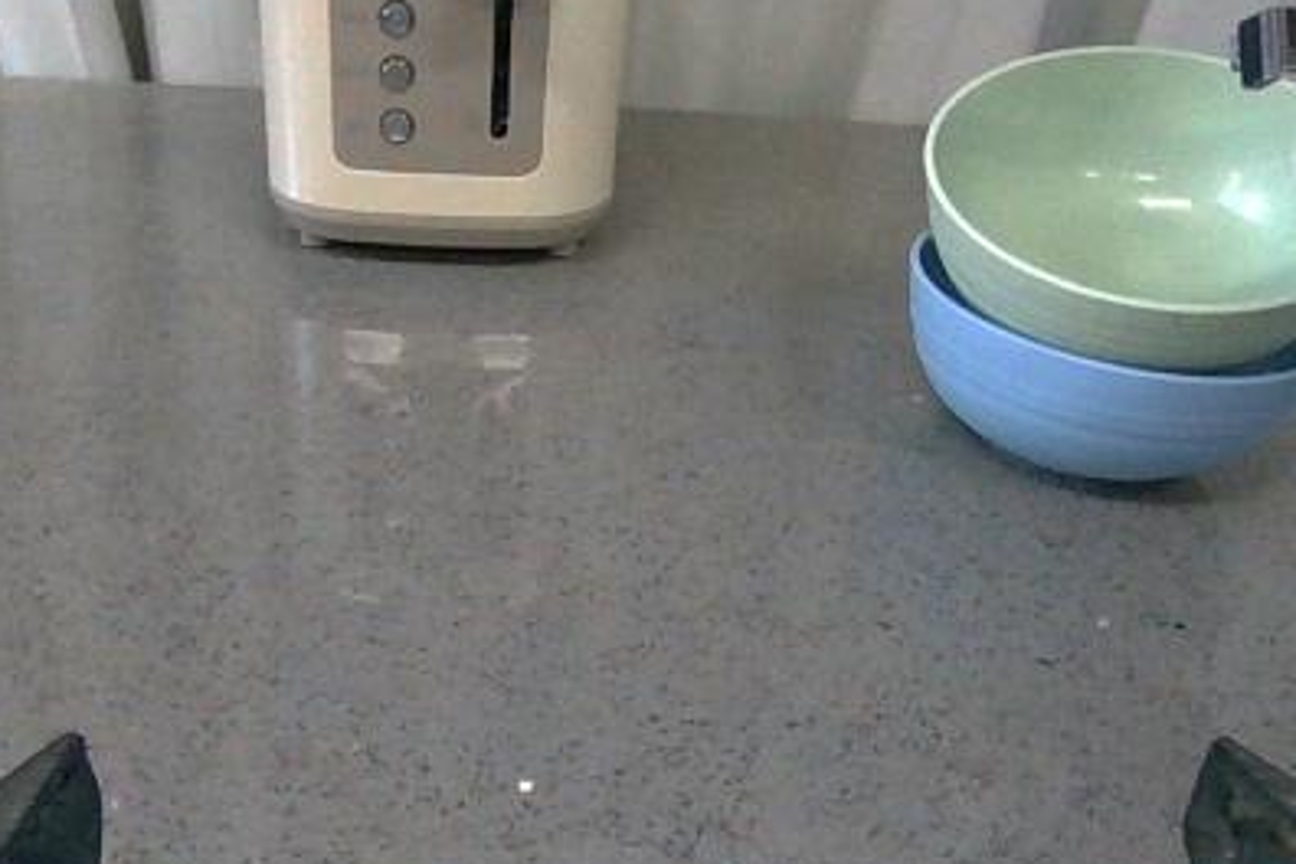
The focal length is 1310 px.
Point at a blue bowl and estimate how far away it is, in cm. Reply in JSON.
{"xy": [1101, 400], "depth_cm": 37.5}
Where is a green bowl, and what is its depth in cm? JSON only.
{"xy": [1117, 198], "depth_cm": 44.8}
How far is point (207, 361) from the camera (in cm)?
48.4
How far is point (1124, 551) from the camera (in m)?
0.395
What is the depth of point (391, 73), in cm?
50.7
